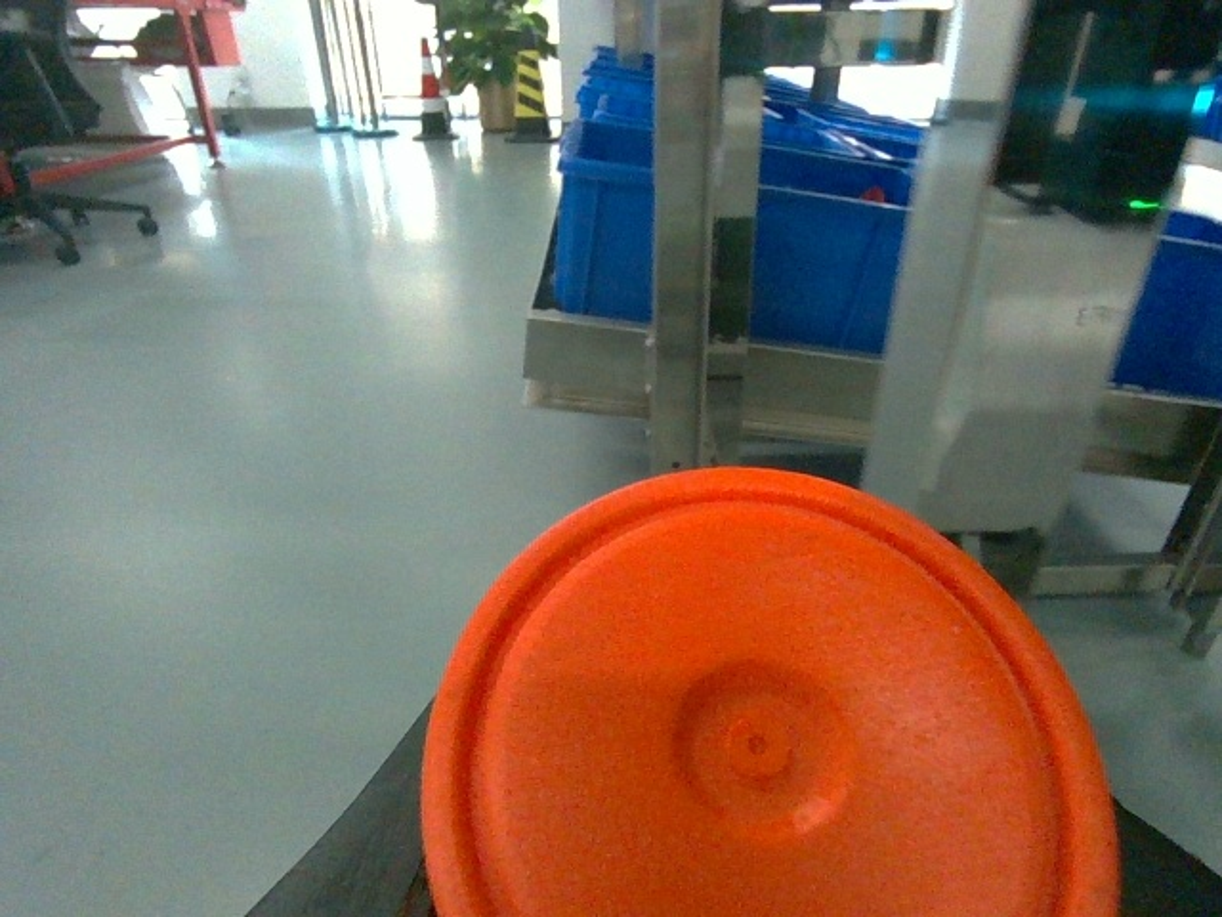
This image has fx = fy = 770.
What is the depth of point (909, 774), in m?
0.06
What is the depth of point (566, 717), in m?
0.06
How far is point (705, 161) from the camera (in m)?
0.65
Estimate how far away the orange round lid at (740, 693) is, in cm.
6.6
